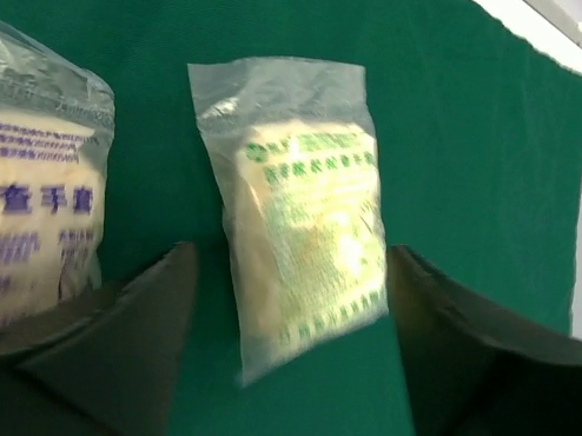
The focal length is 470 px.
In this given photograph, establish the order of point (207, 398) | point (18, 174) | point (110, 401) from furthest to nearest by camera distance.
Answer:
1. point (207, 398)
2. point (18, 174)
3. point (110, 401)

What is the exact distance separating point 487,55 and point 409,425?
0.245m

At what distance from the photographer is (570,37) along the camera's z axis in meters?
0.466

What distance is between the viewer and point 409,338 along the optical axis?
0.390 feet

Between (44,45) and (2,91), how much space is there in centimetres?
2.1

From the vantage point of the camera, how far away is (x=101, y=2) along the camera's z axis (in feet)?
0.467

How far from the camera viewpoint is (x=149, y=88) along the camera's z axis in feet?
0.509

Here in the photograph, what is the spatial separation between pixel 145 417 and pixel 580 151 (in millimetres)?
484

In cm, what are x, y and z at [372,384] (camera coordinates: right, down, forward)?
(4.4, 9.0, 25.2)

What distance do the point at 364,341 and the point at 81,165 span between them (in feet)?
0.556

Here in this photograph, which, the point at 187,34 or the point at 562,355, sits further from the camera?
the point at 187,34

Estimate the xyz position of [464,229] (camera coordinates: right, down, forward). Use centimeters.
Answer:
(11.6, 0.7, 30.4)

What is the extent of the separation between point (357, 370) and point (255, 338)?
86 millimetres

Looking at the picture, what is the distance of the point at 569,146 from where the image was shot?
427 mm

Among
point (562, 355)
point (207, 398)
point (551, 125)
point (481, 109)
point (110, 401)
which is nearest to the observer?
point (562, 355)

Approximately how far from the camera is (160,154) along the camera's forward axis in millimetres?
160

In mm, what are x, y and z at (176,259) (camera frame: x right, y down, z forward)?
(-31, 11, 128)

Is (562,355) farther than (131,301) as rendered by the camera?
No

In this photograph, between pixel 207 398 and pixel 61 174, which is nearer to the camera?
pixel 61 174

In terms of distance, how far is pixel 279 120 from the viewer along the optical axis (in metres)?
0.183

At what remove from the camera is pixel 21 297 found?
0.368 feet

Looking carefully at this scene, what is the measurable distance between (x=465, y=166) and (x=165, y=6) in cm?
21.6

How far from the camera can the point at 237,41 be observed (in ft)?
0.576
